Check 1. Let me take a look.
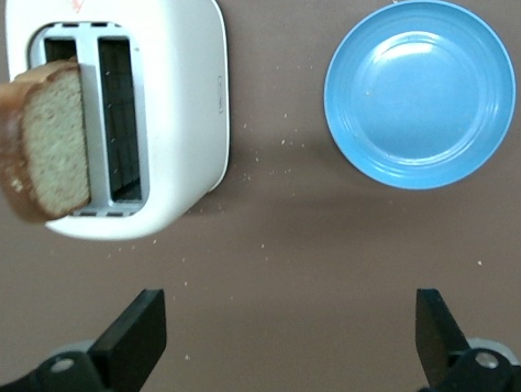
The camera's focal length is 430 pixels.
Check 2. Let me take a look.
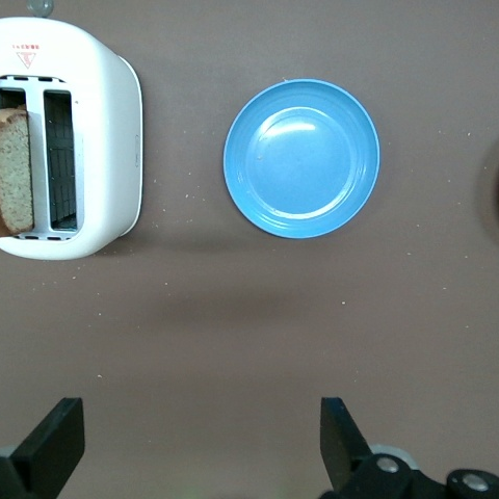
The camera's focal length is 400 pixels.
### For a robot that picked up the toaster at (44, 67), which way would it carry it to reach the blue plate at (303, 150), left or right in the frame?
right

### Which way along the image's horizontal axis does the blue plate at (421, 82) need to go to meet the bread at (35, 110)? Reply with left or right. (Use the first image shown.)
left

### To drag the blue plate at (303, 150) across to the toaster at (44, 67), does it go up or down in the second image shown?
up

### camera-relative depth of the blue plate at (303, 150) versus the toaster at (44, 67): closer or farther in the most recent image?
farther

